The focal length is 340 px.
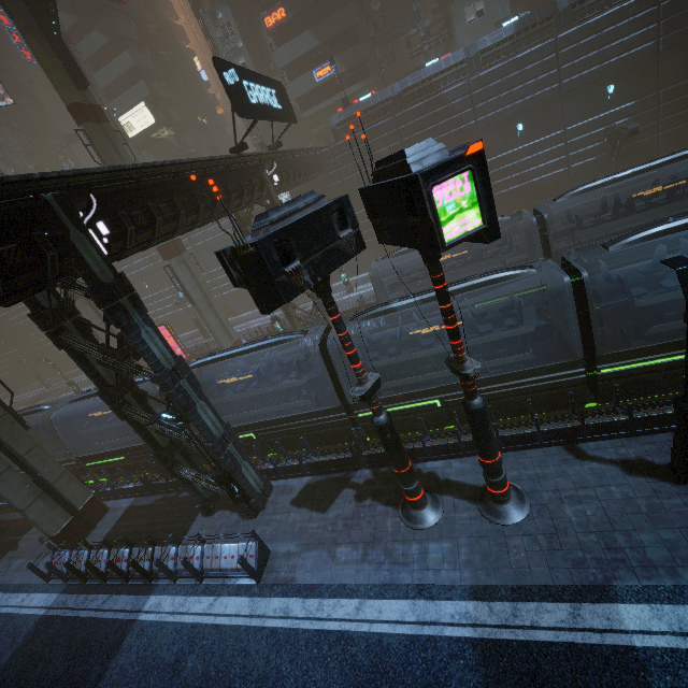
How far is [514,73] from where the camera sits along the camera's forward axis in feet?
84.7

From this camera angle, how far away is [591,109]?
2616 centimetres

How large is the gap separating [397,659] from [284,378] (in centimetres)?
1008

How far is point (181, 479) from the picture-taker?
1334 cm

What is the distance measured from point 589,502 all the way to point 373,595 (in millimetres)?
6253

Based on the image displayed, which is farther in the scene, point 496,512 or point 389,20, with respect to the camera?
point 389,20

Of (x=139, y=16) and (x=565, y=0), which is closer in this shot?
(x=565, y=0)

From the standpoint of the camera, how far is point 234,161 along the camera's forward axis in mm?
17047

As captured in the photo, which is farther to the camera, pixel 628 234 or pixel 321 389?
pixel 321 389

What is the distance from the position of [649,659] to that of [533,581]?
83.6 inches

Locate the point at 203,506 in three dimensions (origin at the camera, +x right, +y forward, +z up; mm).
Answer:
(-5681, 13930, -6595)

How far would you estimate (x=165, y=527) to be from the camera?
577 inches

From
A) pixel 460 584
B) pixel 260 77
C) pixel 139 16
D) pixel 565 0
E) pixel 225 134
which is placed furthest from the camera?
pixel 225 134

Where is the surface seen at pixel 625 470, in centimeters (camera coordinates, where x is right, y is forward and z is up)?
(773, 946, -347)

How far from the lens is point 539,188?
96.4ft

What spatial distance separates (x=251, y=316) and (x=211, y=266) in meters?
7.33

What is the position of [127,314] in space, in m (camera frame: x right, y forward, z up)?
(-6.27, 9.95, 0.86)

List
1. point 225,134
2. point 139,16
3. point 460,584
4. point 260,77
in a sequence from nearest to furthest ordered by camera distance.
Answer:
point 460,584, point 260,77, point 139,16, point 225,134

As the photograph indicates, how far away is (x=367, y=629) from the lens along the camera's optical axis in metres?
8.61

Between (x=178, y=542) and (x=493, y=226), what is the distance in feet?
46.4

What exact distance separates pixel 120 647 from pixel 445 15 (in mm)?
50927

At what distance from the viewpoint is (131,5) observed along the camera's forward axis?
1660 inches

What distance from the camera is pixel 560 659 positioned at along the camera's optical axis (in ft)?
22.6
